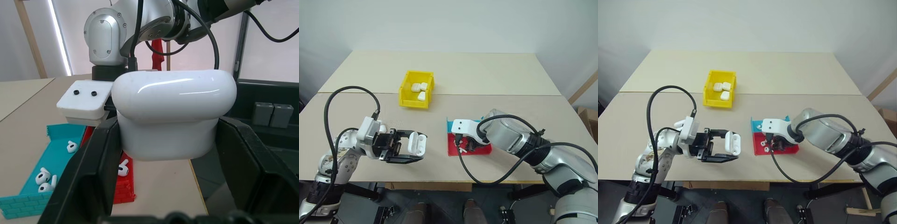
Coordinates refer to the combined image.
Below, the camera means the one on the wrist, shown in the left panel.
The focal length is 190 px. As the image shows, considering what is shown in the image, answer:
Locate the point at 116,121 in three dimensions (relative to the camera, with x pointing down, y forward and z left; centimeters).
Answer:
(0.4, 9.1, 1.7)

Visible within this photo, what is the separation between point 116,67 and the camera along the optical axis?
0.226 m

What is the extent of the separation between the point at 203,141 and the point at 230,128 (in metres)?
0.015

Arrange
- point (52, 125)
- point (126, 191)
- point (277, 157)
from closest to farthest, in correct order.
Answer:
point (277, 157), point (126, 191), point (52, 125)

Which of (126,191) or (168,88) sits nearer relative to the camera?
(168,88)

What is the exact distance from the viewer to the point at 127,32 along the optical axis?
21.8 cm

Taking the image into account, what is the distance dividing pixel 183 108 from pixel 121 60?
0.564ft

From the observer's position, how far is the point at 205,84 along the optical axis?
0.074m

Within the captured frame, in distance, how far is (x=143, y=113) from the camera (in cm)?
7.4

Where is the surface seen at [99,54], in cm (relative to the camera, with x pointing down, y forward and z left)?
(-6.9, 21.6, 6.0)

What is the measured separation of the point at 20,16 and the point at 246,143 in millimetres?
1154

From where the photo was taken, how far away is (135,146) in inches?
3.54

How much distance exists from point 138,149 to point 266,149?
0.177ft

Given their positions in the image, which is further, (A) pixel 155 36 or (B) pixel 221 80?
(A) pixel 155 36

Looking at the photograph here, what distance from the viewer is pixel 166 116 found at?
0.075 meters

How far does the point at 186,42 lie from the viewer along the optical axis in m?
0.297

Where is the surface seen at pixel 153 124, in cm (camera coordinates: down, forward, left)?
(0.6, 8.4, -0.2)

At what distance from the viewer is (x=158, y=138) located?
0.088 m

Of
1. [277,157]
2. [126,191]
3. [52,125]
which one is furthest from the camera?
[52,125]

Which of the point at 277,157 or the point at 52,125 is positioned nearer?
the point at 277,157

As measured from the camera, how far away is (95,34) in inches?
8.39

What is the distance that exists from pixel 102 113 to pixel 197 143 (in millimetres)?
105

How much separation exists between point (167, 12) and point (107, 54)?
0.093 m
